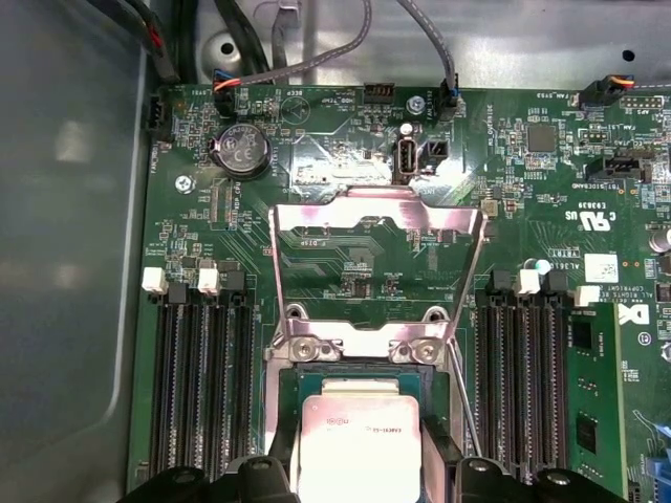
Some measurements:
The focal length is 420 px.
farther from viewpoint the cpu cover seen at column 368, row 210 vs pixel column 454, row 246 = pixel column 454, row 246
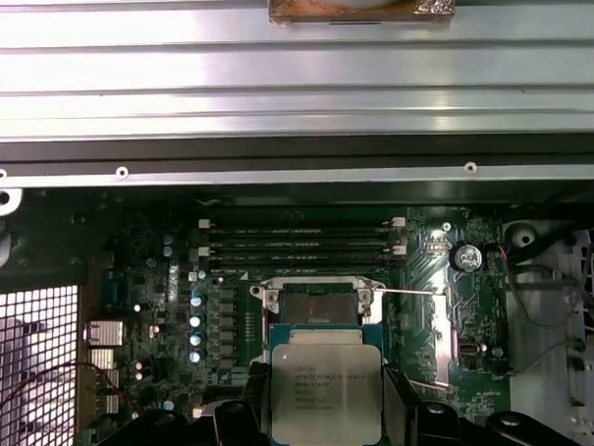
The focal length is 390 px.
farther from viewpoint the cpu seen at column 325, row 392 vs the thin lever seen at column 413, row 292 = the thin lever
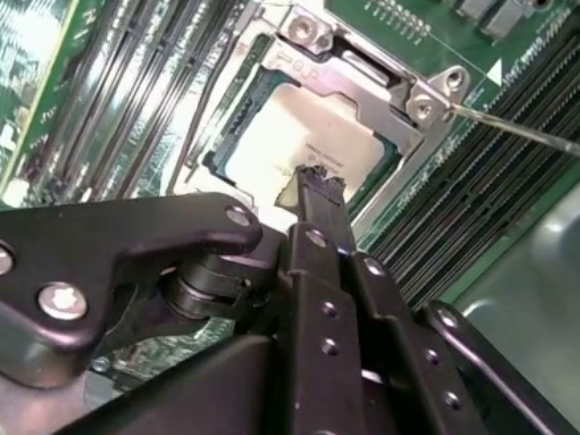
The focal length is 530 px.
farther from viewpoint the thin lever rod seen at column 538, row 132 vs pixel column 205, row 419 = the thin lever rod seen at column 538, row 132
